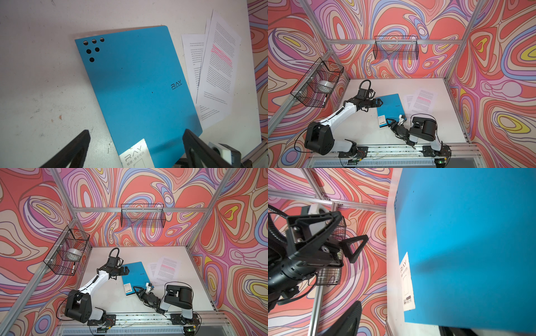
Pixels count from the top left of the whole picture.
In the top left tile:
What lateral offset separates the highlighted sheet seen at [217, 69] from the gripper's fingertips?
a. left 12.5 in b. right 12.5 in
b. right 12.5 in
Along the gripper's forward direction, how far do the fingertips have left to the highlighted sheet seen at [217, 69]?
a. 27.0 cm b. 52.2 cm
a. 27.0 cm
